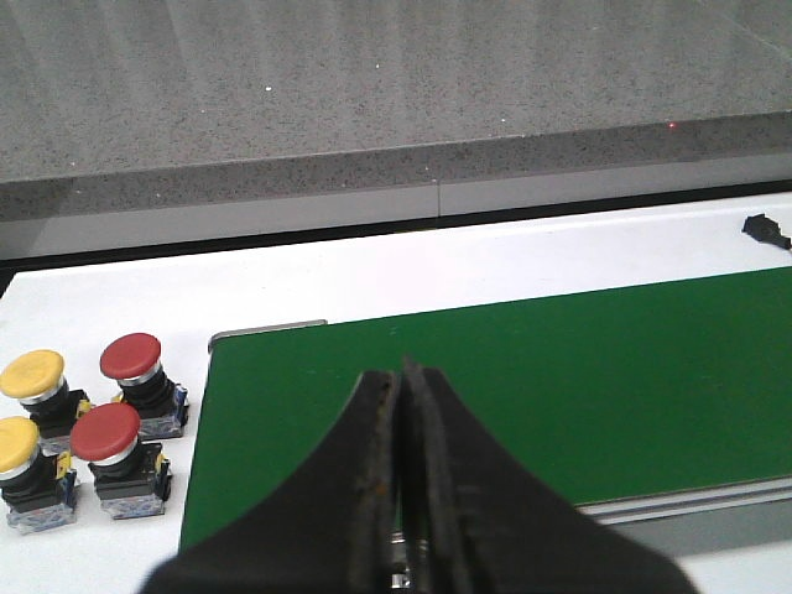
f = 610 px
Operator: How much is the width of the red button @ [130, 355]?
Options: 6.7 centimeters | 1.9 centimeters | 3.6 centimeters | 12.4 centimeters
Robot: 3.6 centimeters
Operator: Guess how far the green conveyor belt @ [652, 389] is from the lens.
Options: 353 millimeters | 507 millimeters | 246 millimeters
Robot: 353 millimeters
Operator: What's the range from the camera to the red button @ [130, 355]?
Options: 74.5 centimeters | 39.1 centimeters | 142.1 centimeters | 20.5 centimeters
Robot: 39.1 centimeters
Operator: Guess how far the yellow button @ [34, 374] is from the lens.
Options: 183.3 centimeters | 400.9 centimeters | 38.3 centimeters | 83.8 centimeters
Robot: 38.3 centimeters
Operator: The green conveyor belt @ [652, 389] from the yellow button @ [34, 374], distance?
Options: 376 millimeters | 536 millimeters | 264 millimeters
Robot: 376 millimeters
